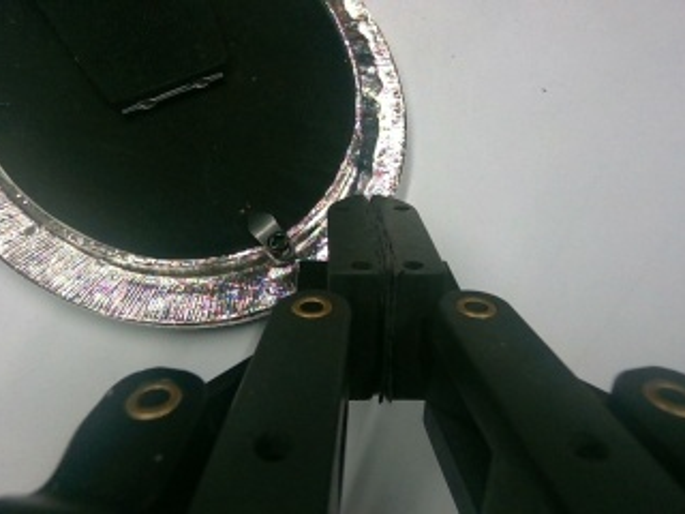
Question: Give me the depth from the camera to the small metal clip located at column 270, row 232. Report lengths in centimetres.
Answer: Around 11.3 cm

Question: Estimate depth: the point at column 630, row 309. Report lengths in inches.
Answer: Around 4.3 in

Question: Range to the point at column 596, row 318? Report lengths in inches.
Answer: Around 4.3 in

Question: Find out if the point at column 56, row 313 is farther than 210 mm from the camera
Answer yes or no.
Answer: No

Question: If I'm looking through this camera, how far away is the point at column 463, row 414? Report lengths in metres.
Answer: Around 0.070 m

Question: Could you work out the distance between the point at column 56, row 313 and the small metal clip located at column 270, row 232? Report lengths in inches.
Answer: Around 2.1 in

